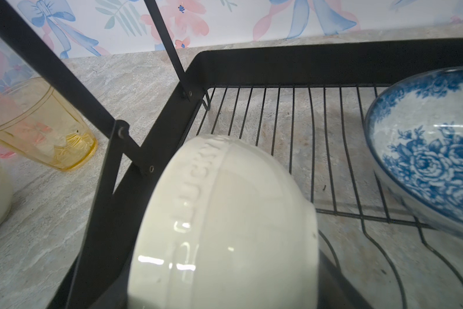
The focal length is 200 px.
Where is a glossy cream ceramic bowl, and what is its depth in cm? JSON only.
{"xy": [225, 261], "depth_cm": 6.4}
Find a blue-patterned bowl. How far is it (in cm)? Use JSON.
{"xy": [445, 123], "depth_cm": 15.3}
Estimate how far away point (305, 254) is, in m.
0.074
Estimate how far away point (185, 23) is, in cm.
41.2
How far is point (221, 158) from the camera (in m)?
0.086
